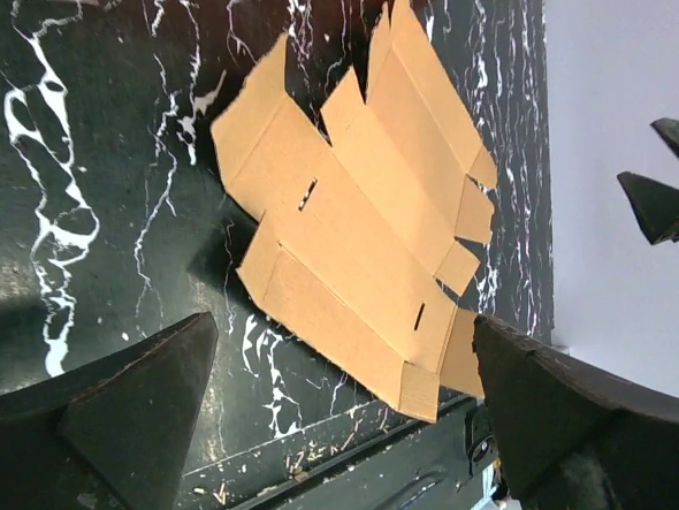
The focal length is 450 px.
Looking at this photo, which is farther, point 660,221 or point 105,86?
point 660,221

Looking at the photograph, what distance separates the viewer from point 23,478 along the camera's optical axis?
2.46 inches

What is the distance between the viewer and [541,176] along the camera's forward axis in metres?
0.709

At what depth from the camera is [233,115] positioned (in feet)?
0.797

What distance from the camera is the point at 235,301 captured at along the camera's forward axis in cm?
27.4

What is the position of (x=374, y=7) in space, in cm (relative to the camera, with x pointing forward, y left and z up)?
(38.9, -3.0, 21.4)

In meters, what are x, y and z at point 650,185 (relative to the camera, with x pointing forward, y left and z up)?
(0.488, -0.345, 0.077)

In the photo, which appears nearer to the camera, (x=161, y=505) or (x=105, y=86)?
(x=161, y=505)

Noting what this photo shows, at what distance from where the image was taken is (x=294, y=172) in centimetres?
31.3

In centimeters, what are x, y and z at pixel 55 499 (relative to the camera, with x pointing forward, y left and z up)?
(7.0, 4.5, -3.8)

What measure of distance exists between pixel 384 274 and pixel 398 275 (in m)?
0.020

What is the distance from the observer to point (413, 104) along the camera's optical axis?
0.431 metres

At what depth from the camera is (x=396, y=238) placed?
0.402 meters

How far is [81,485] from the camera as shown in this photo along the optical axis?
0.075 m

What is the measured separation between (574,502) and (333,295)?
0.851 ft

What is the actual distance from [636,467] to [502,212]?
55.6cm

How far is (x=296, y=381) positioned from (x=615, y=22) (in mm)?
792

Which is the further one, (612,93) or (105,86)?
(612,93)

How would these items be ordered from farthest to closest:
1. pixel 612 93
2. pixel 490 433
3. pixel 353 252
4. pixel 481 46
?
pixel 612 93, pixel 481 46, pixel 490 433, pixel 353 252

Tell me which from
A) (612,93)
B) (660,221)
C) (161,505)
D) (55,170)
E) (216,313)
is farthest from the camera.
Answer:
(612,93)

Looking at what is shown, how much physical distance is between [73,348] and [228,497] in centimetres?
13.4

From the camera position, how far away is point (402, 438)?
0.403 m

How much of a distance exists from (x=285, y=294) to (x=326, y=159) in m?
0.109
